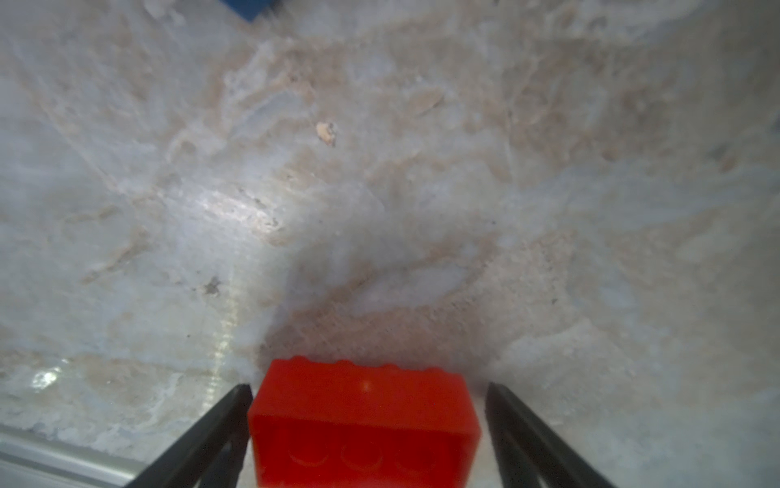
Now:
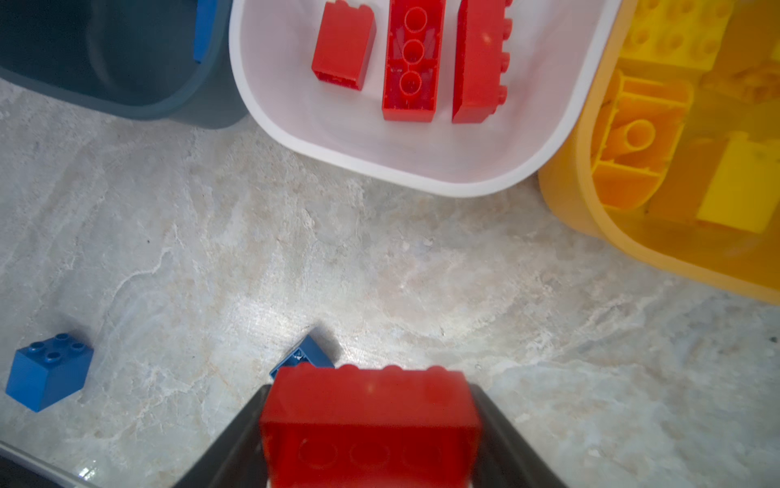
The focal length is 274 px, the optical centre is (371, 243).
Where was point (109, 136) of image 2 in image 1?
out of view
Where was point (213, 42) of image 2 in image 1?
out of view
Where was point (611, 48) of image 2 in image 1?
out of view
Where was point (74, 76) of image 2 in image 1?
out of view
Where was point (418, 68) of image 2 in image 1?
out of view
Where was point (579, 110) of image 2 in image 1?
out of view
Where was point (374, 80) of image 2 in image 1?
out of view
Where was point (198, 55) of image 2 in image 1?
out of view
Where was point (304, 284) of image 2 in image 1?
out of view
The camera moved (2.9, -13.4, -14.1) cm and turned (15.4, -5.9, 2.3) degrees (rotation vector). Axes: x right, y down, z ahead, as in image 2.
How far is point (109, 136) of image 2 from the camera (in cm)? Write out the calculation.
Match in image 1: out of view, so can't triangulate
Depth by eye ≈ 21.7 cm
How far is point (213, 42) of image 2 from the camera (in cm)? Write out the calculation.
Match in image 1: out of view, so can't triangulate
Depth by eye ≈ 13.0 cm
